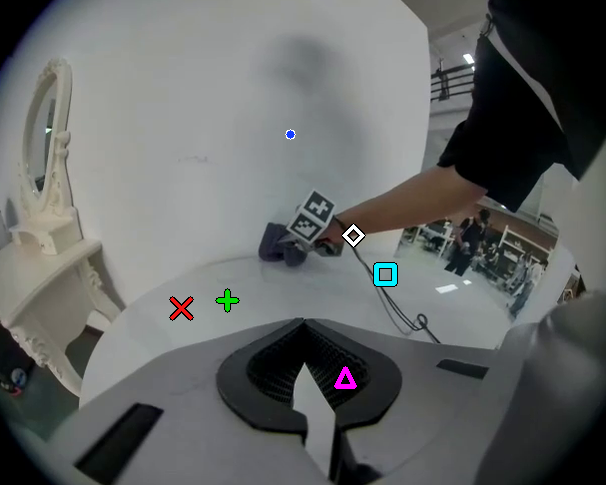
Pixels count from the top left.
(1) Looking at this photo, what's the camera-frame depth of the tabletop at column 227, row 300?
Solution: about 28.6 cm
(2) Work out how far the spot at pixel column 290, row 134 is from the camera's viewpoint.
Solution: about 36.7 cm
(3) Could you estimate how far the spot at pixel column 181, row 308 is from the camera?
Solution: about 23.8 cm
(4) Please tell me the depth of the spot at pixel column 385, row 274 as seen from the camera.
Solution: about 46.8 cm
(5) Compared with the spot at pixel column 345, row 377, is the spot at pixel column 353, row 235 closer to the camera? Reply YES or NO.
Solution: NO
